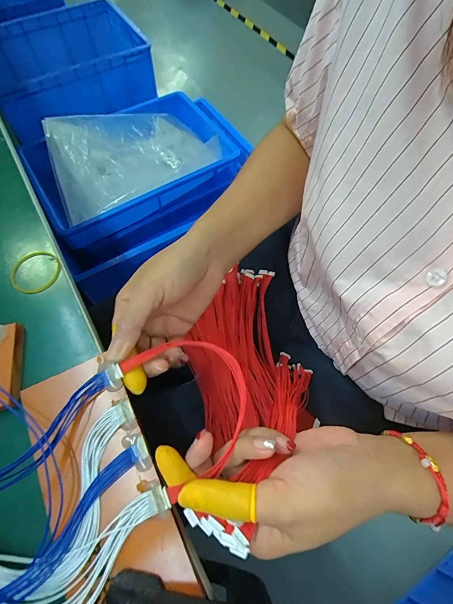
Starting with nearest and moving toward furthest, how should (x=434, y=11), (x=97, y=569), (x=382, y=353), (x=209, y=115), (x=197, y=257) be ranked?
(x=434, y=11), (x=97, y=569), (x=382, y=353), (x=197, y=257), (x=209, y=115)

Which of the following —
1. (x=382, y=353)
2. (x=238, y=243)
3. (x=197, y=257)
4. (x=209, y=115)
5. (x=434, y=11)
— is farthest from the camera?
(x=209, y=115)

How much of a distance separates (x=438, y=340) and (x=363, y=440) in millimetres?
86

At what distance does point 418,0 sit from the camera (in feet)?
0.59

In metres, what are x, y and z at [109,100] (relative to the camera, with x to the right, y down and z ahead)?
(-0.381, -0.656, 1.062)

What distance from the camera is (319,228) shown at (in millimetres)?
276

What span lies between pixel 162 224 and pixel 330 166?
0.57 m

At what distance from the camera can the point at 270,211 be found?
0.36 m

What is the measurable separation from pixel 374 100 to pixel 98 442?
298mm

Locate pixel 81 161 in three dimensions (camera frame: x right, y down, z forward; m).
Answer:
(-0.314, -0.303, 0.706)

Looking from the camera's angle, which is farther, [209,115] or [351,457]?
[209,115]

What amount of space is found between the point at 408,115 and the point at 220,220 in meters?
0.17

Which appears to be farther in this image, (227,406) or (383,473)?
(227,406)

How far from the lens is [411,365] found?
9.20 inches

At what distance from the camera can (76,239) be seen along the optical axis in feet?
2.17

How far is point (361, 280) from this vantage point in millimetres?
256

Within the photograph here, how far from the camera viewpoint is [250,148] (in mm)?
827

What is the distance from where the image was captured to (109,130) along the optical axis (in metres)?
0.76

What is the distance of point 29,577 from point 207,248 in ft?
0.85

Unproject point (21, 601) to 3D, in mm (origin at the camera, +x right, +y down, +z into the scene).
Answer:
(-122, 178, 194)

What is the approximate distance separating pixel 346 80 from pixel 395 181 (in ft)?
0.26

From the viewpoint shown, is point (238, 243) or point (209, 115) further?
point (209, 115)

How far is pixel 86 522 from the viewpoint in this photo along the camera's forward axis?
21.3 cm
